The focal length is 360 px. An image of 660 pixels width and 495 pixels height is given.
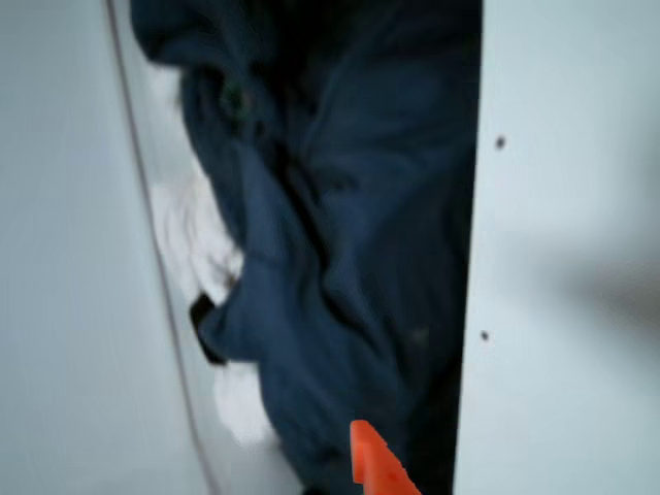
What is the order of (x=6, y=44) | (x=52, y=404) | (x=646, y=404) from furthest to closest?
1. (x=52, y=404)
2. (x=6, y=44)
3. (x=646, y=404)

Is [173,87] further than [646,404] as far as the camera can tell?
Yes

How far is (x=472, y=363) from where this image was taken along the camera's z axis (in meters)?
0.35

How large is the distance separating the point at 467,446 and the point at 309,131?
0.42 m

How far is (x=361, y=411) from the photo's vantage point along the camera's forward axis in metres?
0.57

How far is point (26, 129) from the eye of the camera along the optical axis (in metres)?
0.86

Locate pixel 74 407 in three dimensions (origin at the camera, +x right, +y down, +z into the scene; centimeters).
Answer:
(-75.9, 46.6, 106.9)

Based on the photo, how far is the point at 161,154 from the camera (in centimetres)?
92.7

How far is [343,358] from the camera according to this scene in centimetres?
53.6

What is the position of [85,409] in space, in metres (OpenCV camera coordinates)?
(-0.739, 0.479, 1.086)

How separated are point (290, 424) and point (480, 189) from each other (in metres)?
0.62

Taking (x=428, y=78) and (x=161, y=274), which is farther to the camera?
(x=161, y=274)

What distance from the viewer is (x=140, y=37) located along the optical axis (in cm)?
60.0

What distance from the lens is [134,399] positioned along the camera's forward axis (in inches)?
45.72

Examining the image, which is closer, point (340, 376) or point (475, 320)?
point (475, 320)

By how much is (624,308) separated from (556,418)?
0.11 metres

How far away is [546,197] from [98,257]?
110.9 centimetres

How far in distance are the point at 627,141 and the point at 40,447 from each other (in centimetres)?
146.2

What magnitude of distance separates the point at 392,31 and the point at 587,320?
1.071ft

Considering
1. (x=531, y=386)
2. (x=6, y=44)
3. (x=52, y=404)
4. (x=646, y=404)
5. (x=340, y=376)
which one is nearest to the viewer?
(x=646, y=404)

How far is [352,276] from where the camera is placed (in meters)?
0.48

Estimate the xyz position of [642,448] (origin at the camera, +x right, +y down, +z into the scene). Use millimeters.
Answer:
(199, 123, 219)

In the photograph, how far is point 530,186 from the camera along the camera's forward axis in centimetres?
26.5
